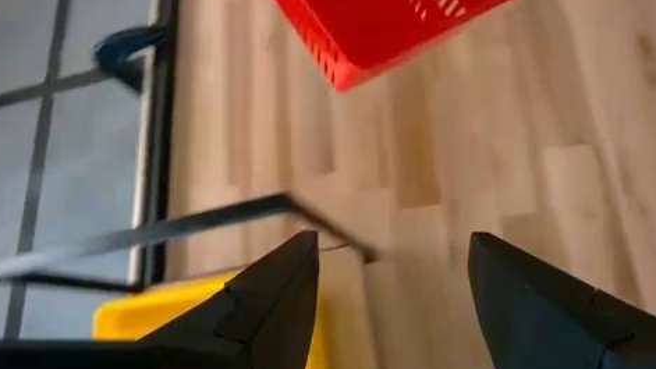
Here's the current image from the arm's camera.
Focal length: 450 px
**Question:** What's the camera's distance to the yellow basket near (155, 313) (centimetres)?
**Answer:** That's 33.0cm.

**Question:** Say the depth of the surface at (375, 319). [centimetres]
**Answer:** That's 36.7cm.

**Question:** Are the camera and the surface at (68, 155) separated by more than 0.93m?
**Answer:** yes

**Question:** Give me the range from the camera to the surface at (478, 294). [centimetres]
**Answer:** 9.7cm, roughly.

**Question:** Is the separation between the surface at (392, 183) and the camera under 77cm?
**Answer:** yes

